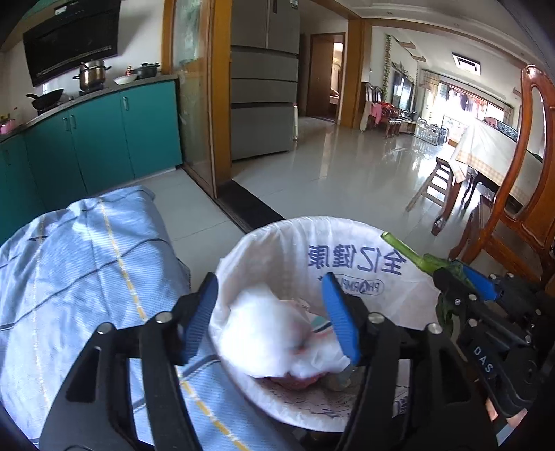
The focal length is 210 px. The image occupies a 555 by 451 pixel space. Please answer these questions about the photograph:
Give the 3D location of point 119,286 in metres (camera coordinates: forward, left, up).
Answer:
(0.181, 0.161, -0.068)

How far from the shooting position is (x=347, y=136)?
9.833 ft

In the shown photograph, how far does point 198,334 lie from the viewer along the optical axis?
7.7 cm

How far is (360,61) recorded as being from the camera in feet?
9.262

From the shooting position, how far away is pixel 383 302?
289mm

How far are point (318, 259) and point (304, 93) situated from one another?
4.793 meters

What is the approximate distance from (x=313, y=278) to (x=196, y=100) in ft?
3.991

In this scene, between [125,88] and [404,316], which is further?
[125,88]

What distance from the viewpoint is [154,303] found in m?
0.173

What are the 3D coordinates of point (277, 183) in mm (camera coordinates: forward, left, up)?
(1497, -57, 280)

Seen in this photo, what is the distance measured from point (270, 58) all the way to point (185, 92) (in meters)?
0.762

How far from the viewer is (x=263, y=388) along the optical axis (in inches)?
5.15

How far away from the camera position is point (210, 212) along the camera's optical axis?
3.841 feet

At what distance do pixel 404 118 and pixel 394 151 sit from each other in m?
2.286

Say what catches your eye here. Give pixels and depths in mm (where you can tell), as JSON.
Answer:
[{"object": "blue striped tablecloth", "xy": [87, 271]}, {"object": "blurred white plastic wad", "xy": [278, 340]}, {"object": "green vegetable stalk", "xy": [409, 253], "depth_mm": 157}]

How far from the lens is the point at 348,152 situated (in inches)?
88.47

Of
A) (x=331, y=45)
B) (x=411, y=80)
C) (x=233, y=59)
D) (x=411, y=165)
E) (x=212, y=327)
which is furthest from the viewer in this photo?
(x=411, y=80)

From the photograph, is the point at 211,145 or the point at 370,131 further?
the point at 370,131
